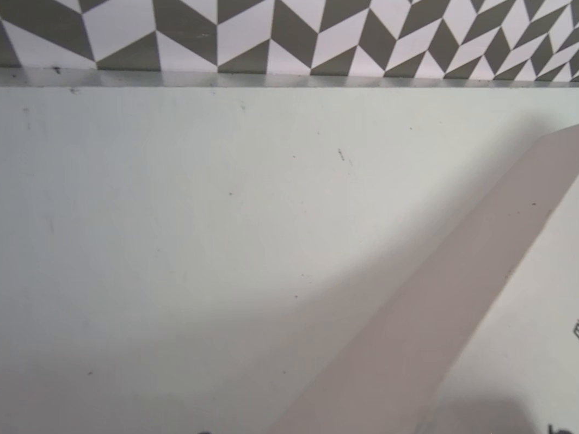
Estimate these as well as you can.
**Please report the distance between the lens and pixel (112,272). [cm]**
13.7

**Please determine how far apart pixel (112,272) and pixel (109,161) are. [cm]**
5.1

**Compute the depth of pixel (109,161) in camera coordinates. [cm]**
16.6

